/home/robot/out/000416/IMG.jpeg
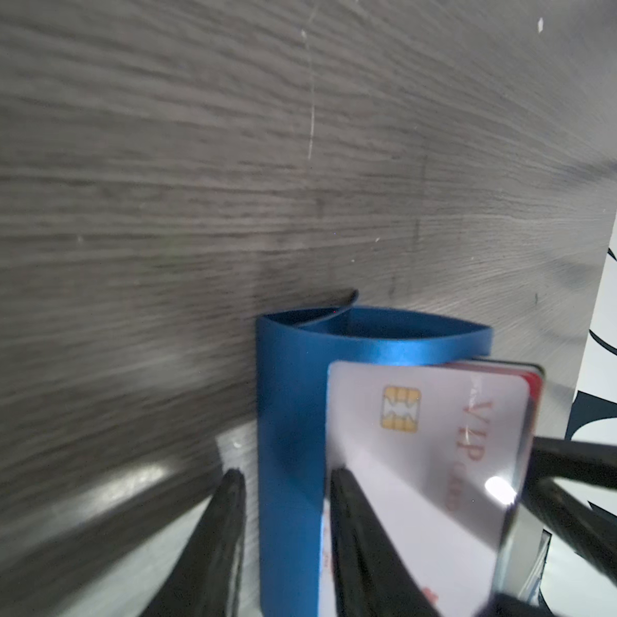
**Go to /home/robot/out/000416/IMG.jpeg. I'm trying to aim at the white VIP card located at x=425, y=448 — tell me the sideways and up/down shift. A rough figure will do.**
The offset is 4 cm to the right and 2 cm up.

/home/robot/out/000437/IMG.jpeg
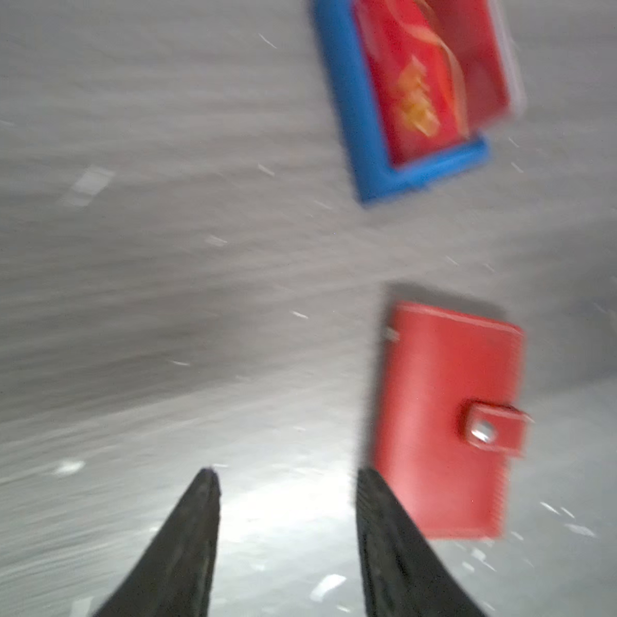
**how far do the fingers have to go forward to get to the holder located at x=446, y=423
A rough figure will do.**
7 cm from the fingertips.

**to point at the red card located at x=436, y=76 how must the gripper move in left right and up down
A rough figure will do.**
The move is 7 cm to the right and 10 cm up.

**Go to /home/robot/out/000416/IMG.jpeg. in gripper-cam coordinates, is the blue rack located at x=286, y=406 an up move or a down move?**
Up from the camera's view.

